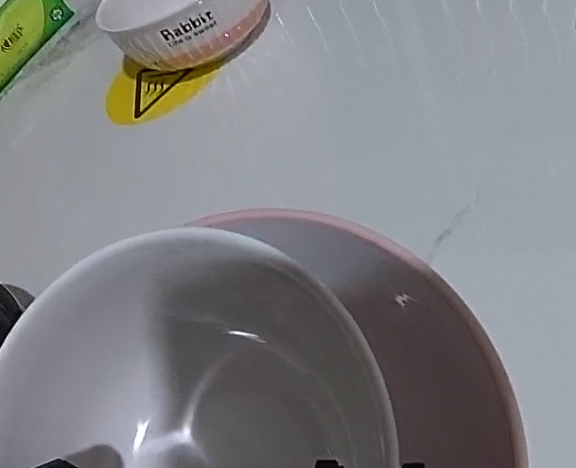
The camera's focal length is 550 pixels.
A straight line from the plain white bowl at 189,367 to the green tissue pack at 9,42 would be 45.3 centimetres long.
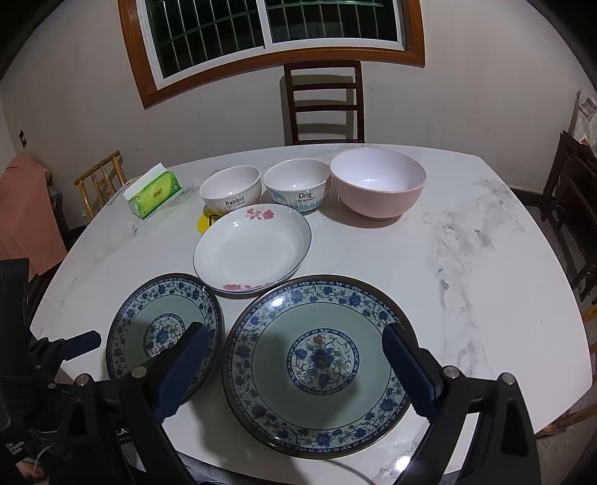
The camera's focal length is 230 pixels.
A straight line from the white plate at 254,246 to the spot at pixel 380,134 would be 107.9 centimetres long.
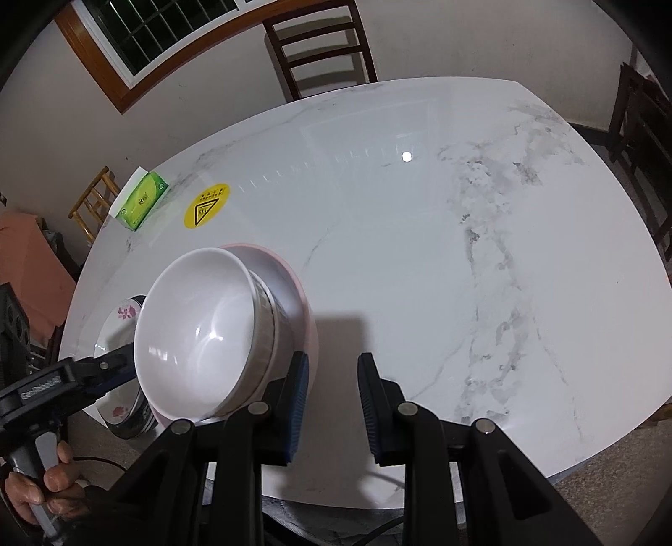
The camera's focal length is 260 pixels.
A straight line from the white marble table at 420,251 to the spot at pixel 487,280 would be 6.9 centimetres long.
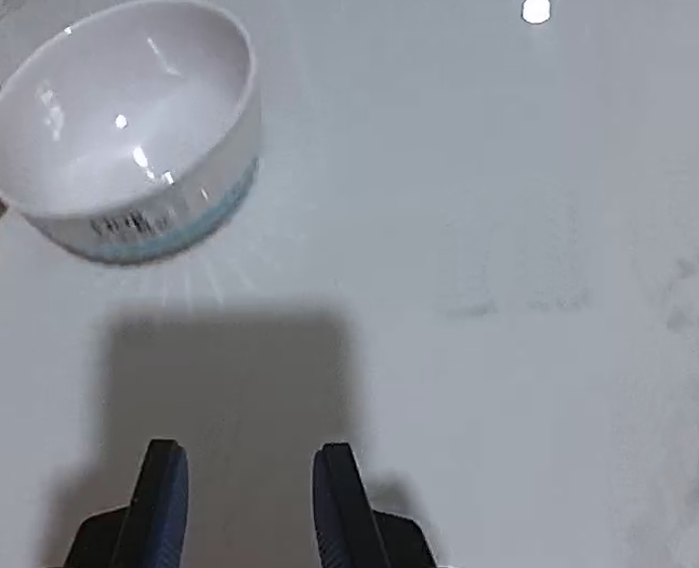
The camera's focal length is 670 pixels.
A straight line from the spot at pixel 656,307 to the spot at pixel 474,446 would be 8.7 centimetres long.
